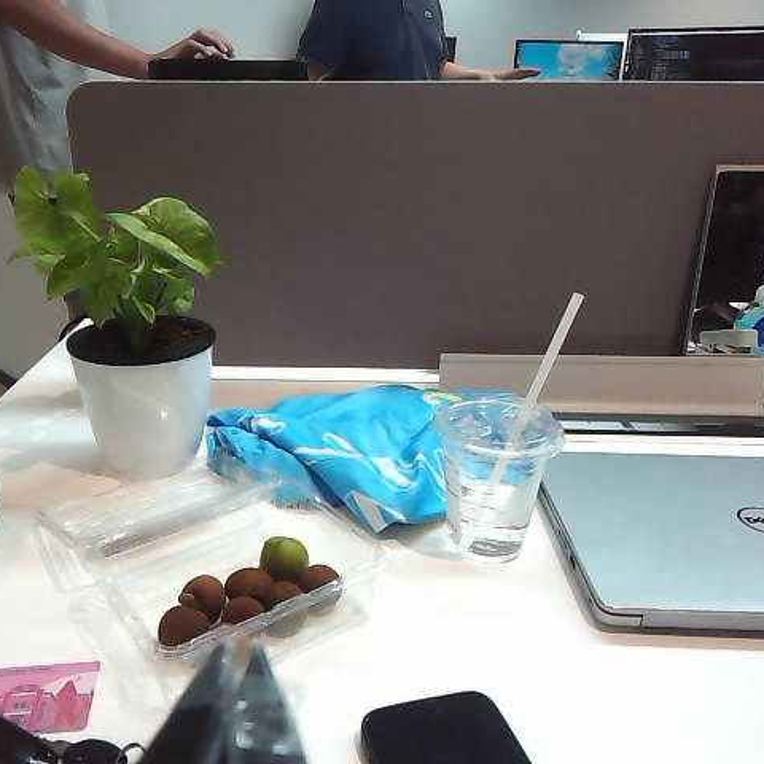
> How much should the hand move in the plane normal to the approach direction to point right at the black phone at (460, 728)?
right: 3.6 inches, down: 11.2 inches
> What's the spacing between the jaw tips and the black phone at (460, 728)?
about 14.1 inches
